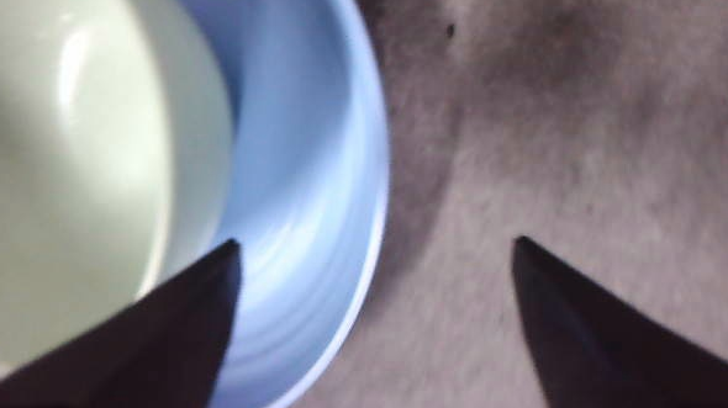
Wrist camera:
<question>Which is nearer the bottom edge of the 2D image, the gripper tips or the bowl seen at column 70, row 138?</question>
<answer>the gripper tips</answer>
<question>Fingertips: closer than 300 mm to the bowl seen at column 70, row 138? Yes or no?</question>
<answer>yes</answer>
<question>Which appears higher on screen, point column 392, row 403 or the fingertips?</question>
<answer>the fingertips</answer>
